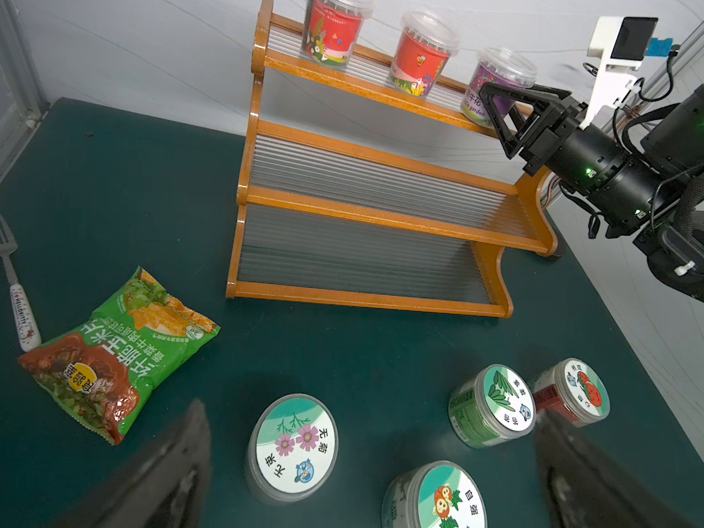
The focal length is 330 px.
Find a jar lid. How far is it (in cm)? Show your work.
Pixel: (429, 28)
Endpoints: (403, 15), (459, 43)
Size in the image = √((459 − 403)² + (43 − 15)²) = 63 px
Real size ≈ 6.5 cm
Depth = focal length × real size / size in the image = 330 × 6.5 / 63 = 34.0 cm
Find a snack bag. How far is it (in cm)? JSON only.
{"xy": [100, 368], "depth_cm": 32.8}
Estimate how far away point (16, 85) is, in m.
0.521
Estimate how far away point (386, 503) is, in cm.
37.3
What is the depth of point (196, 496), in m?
0.088
